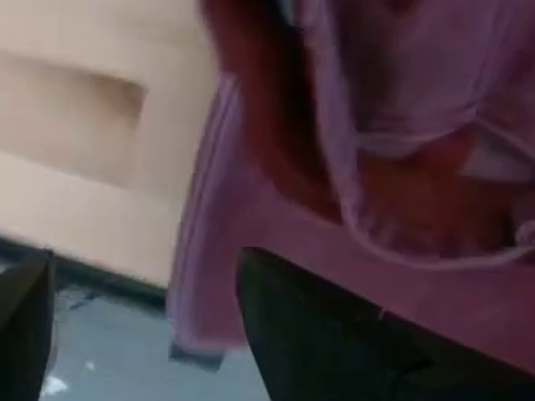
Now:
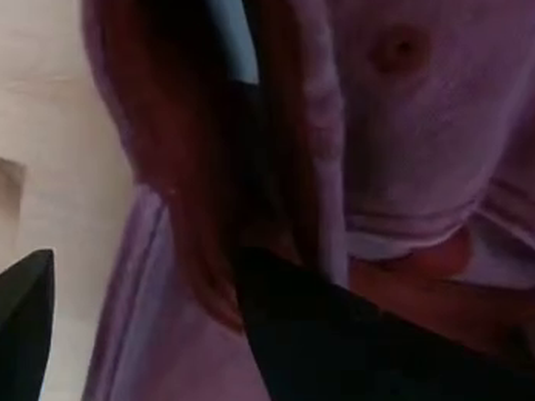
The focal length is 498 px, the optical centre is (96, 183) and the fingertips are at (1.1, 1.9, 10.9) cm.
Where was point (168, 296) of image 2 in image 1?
[234, 162]
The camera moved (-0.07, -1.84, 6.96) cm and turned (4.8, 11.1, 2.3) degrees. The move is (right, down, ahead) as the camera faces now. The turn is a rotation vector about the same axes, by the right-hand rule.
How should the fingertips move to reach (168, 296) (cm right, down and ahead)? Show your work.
In image 1: (234, 162)
Lens distortion: small
Without the rotation = (234, 162) rotated by (-4.8, -11.1, -2.3) degrees = (134, 200)
Disparity in y = 200 - 296 = -96 px
Pixels from centre = 200 - 183 = 17 px
Depth = (focal length * move down - pixels from centre * move ahead) / disparity = (498 * (-1.84) - 17 * 6.96) / (-96) = (-916.32 - 118.32) / (-96) = -1034.64 / (-96) = 10.8 cm
Right of the camera = (x - centre x) * depth / focal length = (168 - 96) * 10.8 / 498 = 1.6 cm
Down from the camera = (y - centre y) * depth / focal length = (296 - 183) * 10.8 / 498 = 2.5 cm
Offset = (right, down, depth) - fingertips = (1.6, 2.5, 10.8) - (1.1, 1.9, 10.9) = (0.5, 0.6, -0.1) cm
Is that point where the fingertips would close? yes
